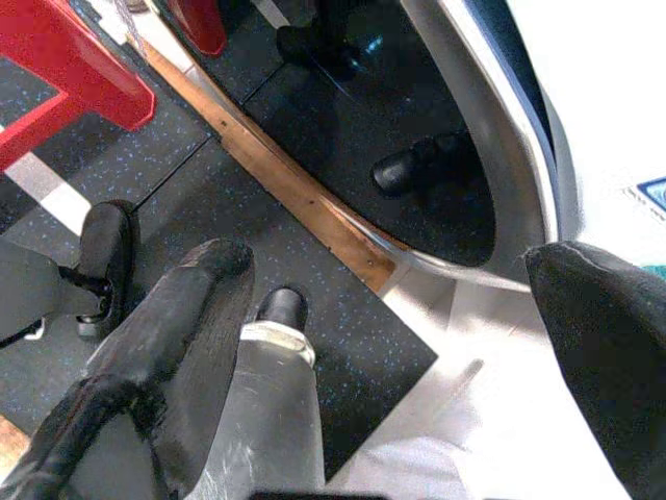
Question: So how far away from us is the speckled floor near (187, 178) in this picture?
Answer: Its depth is about 0.622 m.

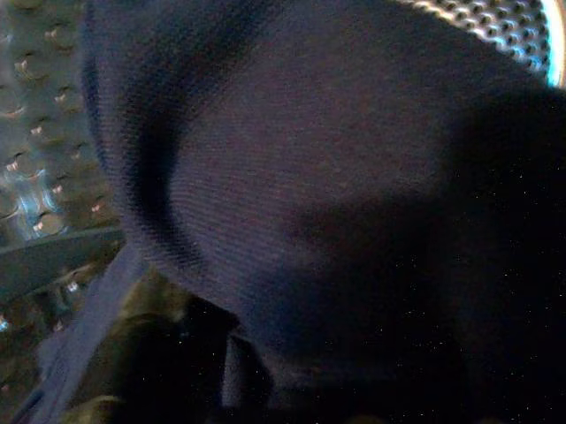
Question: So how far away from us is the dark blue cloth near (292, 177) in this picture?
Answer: Its depth is about 0.057 m.

